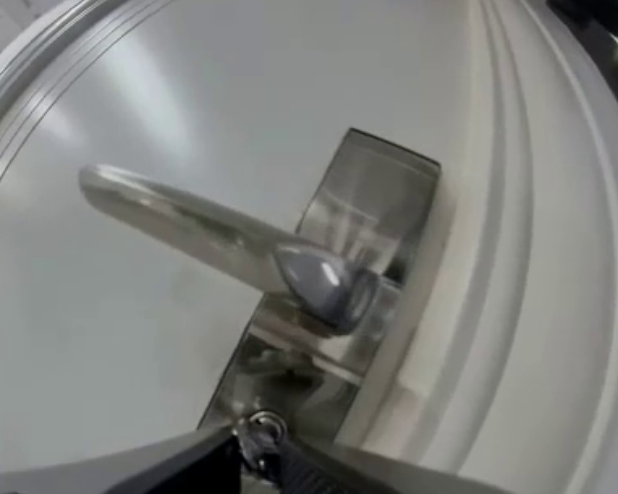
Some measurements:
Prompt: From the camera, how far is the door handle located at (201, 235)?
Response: 7.5 cm

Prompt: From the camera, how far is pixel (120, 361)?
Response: 11.4 cm

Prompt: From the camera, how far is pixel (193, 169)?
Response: 16.8 cm

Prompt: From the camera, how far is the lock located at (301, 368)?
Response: 10.8 cm

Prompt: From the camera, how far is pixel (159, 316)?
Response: 12.7 cm

